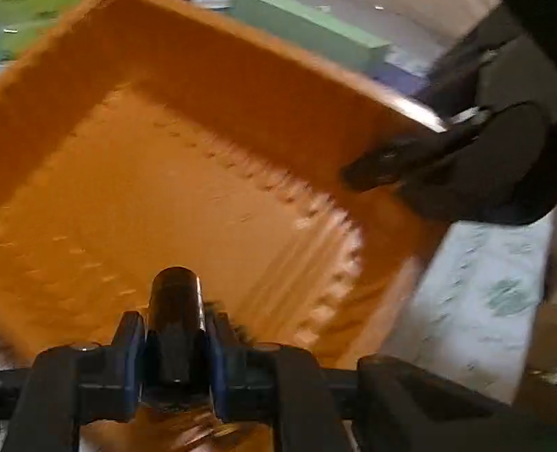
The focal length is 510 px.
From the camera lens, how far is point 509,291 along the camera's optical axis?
0.378 metres

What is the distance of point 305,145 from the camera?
288mm

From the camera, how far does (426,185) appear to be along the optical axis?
203 millimetres

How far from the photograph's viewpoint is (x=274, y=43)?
265 mm

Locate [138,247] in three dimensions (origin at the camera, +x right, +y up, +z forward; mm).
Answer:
(-78, -13, 282)

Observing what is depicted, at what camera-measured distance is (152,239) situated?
0.933 ft

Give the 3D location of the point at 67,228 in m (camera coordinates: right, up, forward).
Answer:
(-0.125, -0.002, 0.288)

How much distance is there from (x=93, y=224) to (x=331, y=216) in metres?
0.138

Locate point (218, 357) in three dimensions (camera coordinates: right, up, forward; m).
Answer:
(-0.012, -0.028, 0.107)

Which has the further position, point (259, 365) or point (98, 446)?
point (98, 446)

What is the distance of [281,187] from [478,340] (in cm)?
17.5

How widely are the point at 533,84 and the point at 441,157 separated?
52 mm

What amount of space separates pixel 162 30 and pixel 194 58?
0.028 m

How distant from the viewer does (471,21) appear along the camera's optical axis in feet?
3.886

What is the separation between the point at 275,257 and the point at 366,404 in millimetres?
191

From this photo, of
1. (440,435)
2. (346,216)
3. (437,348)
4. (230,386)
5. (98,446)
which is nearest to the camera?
(440,435)

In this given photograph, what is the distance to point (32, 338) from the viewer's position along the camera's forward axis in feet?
0.652

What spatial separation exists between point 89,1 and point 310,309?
0.232 meters

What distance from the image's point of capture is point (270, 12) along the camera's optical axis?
22.13 inches

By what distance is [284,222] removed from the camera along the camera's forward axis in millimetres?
287

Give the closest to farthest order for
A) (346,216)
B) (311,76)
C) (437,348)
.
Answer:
(311,76), (346,216), (437,348)

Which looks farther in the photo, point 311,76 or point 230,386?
point 311,76

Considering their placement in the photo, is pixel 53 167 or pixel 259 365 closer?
pixel 259 365
